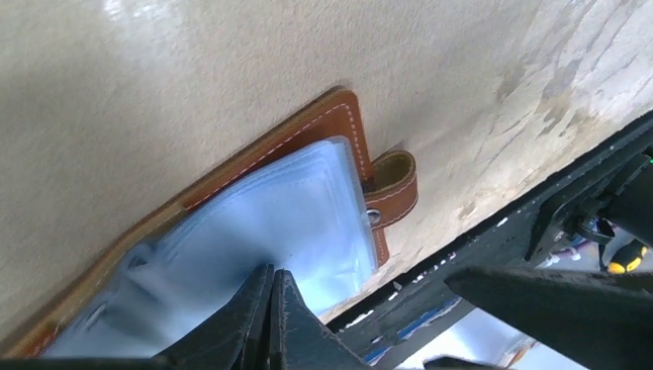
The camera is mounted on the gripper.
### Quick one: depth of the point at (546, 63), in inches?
The camera is 7.6 inches from the point at (546, 63).

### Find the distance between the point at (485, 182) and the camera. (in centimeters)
That's 23.5 centimeters.

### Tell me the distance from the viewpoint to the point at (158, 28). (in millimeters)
Around 86 millimeters.

